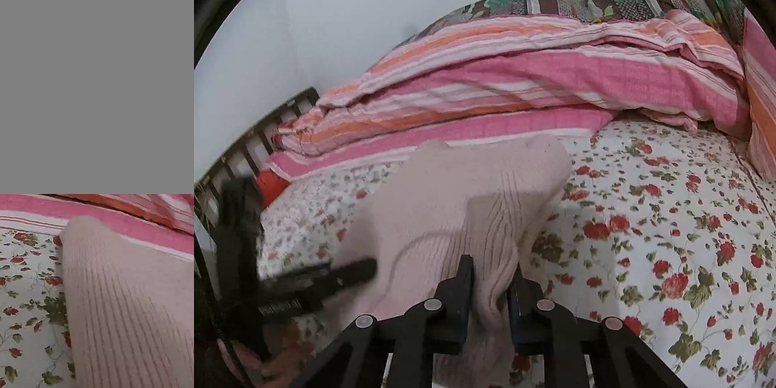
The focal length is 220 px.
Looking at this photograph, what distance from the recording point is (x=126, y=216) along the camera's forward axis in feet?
1.188

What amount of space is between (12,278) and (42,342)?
81 millimetres

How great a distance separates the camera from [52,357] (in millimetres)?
138

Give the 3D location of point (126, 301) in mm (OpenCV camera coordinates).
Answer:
(20, 7, 149)

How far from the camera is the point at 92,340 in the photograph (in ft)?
0.417

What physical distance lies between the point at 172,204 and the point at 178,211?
0.018 metres

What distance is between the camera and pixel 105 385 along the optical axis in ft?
0.343

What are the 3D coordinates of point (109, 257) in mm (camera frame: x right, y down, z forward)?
(10, -30, 199)

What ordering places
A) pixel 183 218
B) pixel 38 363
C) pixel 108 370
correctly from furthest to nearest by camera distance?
pixel 183 218 → pixel 38 363 → pixel 108 370

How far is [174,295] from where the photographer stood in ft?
0.572

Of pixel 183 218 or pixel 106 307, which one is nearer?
pixel 106 307

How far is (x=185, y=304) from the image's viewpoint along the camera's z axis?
0.544 feet

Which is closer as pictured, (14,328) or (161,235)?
(14,328)

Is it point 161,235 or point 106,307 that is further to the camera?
point 161,235

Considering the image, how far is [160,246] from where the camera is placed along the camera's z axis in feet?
1.112

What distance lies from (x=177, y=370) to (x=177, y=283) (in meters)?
0.105

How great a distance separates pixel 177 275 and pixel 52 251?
0.144 meters

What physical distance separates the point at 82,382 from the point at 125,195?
316 millimetres

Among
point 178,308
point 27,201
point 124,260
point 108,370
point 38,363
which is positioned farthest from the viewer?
point 27,201

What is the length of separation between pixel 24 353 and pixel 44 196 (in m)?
0.294

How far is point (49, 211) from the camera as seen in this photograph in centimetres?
31.5

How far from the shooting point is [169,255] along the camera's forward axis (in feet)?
0.857

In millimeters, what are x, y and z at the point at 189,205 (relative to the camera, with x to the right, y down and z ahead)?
(149, -154, 341)
